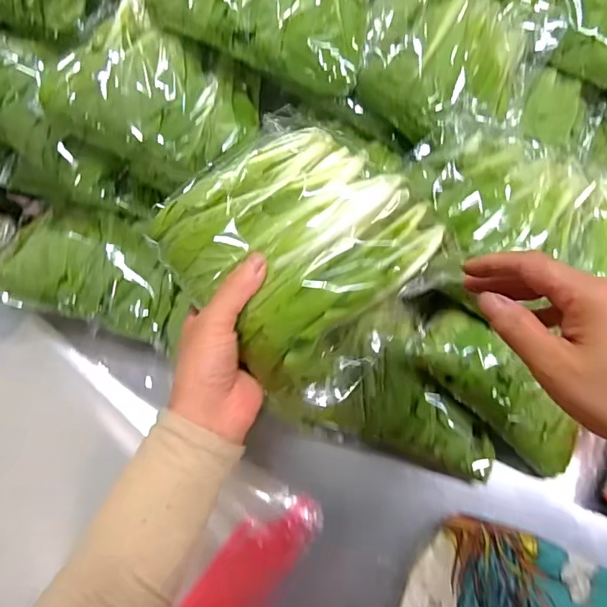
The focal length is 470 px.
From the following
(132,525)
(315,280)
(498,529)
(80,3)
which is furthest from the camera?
(498,529)

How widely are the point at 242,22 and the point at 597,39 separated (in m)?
0.399

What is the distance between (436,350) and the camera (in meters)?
0.431

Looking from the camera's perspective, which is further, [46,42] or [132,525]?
[46,42]

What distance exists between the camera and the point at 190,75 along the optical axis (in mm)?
440

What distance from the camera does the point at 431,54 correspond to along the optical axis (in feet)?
1.481

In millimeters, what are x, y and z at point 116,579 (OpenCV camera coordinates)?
(-105, 155, 268)

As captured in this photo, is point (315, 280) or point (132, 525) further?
point (315, 280)

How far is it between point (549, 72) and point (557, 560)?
0.523 m

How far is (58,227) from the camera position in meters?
0.511

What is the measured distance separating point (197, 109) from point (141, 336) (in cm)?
24.0

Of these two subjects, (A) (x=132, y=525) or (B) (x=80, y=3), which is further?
(B) (x=80, y=3)

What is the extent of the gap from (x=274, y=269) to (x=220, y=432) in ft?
0.377

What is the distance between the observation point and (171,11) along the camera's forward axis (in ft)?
1.390

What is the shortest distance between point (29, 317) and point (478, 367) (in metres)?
0.485

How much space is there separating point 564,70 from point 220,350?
528mm

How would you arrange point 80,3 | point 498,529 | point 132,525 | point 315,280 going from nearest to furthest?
point 132,525 → point 315,280 → point 80,3 → point 498,529

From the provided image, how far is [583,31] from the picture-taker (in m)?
0.522

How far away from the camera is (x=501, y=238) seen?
1.368ft

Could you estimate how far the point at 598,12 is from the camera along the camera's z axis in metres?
0.515

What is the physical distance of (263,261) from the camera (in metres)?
0.327

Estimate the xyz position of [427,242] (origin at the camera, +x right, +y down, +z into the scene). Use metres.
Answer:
(0.090, -0.045, 0.346)

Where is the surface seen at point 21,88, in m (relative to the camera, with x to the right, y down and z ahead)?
(-0.268, -0.204, 0.446)
